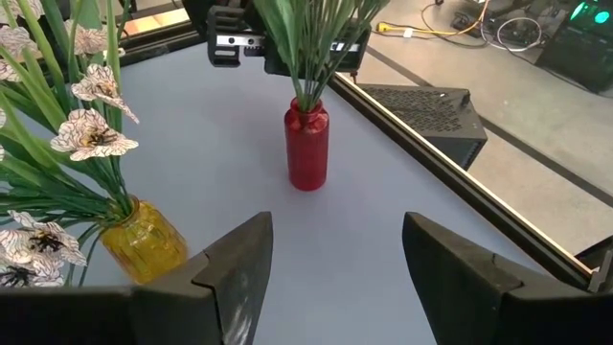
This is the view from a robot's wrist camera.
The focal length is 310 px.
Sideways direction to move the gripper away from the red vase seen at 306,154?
Right
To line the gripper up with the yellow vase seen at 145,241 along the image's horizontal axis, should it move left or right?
Left
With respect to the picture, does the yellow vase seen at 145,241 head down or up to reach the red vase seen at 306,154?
Up
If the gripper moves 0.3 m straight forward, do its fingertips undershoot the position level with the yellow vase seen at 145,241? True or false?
False
